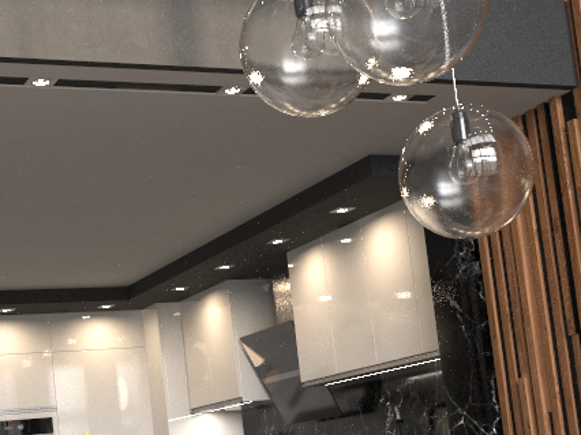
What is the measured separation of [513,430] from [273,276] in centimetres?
283

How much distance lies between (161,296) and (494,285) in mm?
3522

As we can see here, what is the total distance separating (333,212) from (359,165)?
0.63 m

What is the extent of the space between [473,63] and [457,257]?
3.51ft

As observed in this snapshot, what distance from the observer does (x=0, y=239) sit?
6.50 meters

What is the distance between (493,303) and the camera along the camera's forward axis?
215 inches

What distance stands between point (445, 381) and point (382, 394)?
1636 mm

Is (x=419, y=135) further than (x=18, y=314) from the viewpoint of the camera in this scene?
No

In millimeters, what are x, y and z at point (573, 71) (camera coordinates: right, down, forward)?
(1139, -580, 5028)

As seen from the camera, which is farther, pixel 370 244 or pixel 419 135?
pixel 370 244

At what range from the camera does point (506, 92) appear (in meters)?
4.98

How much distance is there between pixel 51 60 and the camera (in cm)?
397

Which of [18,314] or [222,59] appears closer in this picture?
[222,59]

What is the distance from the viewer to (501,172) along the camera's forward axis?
208 centimetres

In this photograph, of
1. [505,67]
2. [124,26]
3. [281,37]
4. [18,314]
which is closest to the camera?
[281,37]

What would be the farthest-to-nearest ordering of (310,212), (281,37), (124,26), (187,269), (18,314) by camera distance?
(18,314) → (187,269) → (310,212) → (124,26) → (281,37)

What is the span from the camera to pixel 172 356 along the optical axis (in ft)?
28.5

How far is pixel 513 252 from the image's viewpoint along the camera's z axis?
5370 millimetres

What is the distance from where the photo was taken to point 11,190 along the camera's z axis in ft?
18.1

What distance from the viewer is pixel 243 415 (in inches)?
347

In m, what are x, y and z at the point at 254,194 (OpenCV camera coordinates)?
(-0.19, -0.12, 6.18)

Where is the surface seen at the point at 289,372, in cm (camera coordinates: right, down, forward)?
(0, 100, 762)

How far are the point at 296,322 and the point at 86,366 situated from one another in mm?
2160
